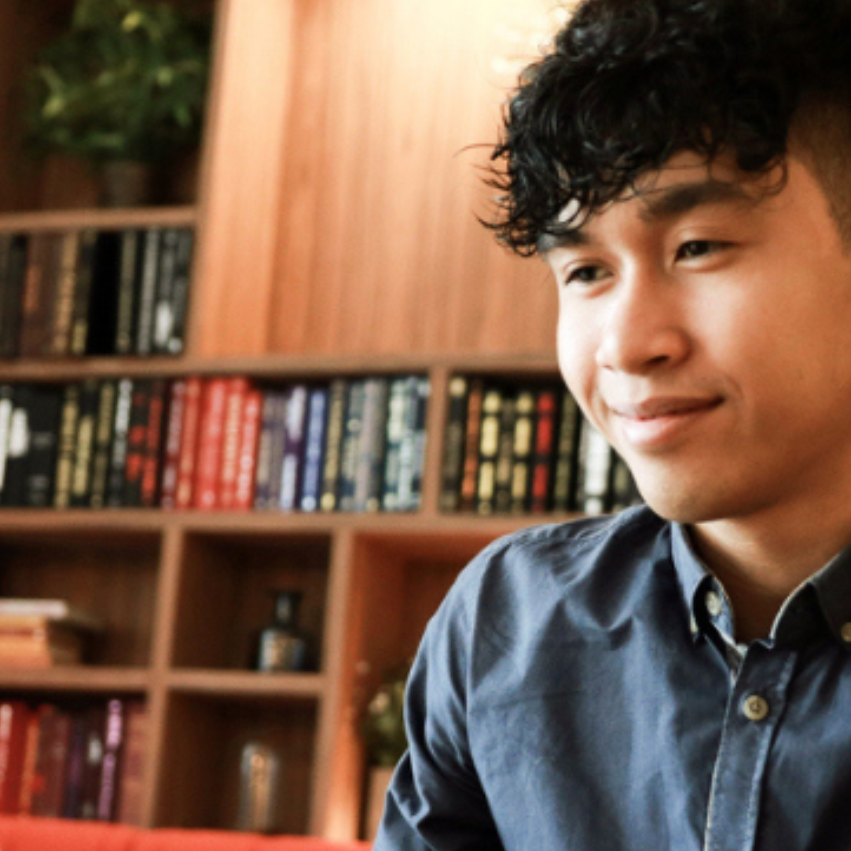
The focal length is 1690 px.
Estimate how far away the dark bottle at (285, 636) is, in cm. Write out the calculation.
Endpoints: (281, 590), (281, 673)
Physical size: about 15.0 cm
Apparent size = 673 - 590 = 83 px
Distance from the camera = focal length * physical size / apparent size = 1690 * 15.0 / 83 = 305.4 cm
